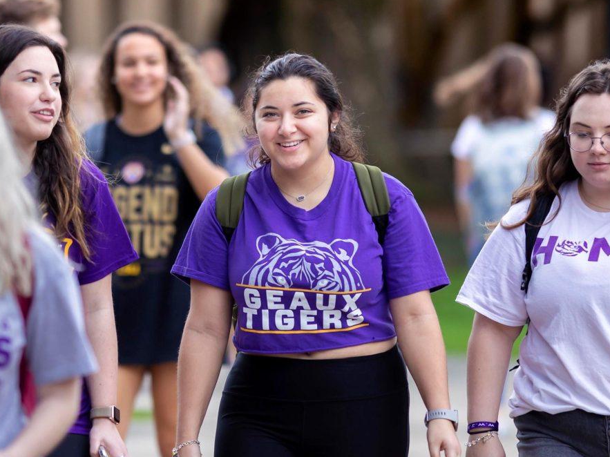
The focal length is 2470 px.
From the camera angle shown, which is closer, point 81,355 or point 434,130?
point 81,355

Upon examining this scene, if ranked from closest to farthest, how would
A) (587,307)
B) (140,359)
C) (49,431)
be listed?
(49,431) → (587,307) → (140,359)

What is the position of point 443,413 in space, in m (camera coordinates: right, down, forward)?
(0.43, 0.57, 7.66)

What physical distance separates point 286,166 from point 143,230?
3.02 metres

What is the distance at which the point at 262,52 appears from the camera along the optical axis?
101 ft

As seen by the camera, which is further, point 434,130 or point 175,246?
point 434,130

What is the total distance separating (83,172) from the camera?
7915mm

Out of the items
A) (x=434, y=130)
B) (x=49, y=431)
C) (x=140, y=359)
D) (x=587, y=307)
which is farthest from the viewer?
(x=434, y=130)

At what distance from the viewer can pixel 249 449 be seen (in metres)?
7.71

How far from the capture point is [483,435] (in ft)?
25.7

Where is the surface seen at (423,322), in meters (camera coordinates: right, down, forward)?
(0.37, 0.30, 7.76)

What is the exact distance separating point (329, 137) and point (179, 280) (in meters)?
2.70

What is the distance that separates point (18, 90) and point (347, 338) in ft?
4.17

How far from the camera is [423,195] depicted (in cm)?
3675

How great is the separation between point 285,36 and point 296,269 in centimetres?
2283

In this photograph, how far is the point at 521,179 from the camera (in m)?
14.8

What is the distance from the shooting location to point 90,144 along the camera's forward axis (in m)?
11.2

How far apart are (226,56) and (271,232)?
957 inches

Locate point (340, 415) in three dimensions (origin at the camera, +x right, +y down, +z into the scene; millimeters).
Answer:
(111, 581, 7674)

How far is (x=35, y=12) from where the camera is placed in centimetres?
1108

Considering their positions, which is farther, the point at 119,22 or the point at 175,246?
the point at 119,22

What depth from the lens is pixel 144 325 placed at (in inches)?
417

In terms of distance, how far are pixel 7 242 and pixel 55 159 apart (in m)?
2.51
